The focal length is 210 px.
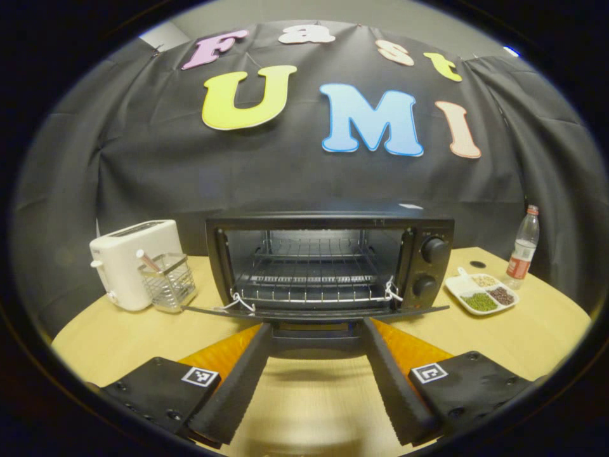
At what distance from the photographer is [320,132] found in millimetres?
576

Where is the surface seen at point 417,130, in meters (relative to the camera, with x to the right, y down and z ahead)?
(0.407, -0.409, 0.574)

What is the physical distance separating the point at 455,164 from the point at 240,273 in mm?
823

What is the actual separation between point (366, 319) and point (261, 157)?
0.582m

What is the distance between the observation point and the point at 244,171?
587mm

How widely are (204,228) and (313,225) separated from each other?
0.498 meters

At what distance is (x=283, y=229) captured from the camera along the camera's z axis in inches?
10.10

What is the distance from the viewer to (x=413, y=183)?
606 mm

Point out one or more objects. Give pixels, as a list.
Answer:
- bottle (524, 248)
- white toaster (133, 270)
- wire basket (167, 289)
- bare wire rack (311, 278)
- black electric oven (330, 263)

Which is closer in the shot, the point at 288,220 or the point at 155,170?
the point at 288,220

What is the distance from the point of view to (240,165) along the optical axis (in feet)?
1.912

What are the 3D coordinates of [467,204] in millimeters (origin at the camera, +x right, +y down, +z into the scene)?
(637, -111, 604)

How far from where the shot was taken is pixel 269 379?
18.9cm

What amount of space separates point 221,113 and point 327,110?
35.9 centimetres

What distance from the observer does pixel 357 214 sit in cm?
25.9

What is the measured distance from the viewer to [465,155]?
1.881ft

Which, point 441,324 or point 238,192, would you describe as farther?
point 238,192

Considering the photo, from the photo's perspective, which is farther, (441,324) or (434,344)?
(441,324)
